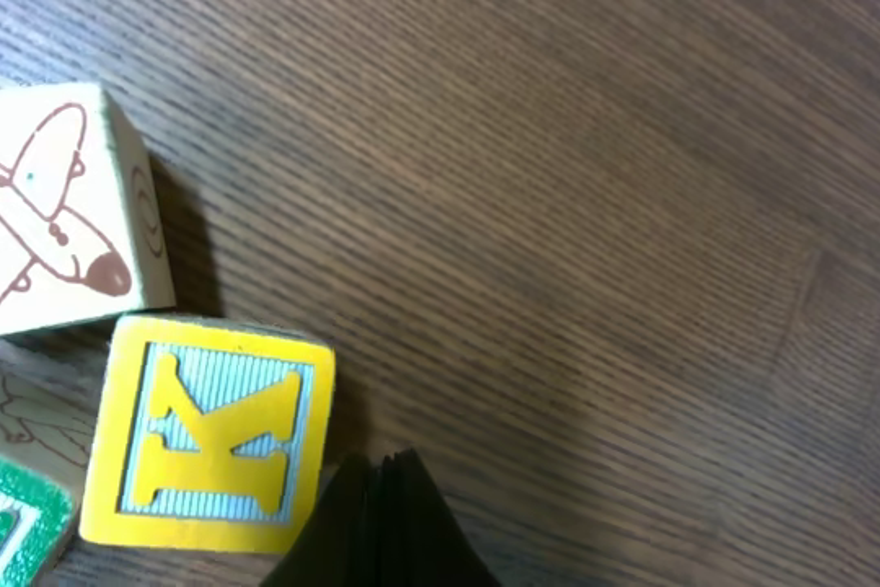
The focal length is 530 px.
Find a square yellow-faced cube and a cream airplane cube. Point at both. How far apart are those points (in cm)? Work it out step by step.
Square yellow-faced cube: pixel (219, 385), depth: about 7.1 cm
Cream airplane cube: pixel (13, 237), depth: about 6.5 cm
Gap across the image: about 3.1 cm
Depth gap = 7.1 - 6.5 = 0.6 cm
Total distance = sqrt(gap across the image^2 + depth gap^2) = sqrt(3.1^2 + 0.6^2) = 3.2 cm
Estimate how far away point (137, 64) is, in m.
0.098
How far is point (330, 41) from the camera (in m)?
0.107
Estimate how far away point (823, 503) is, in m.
0.139
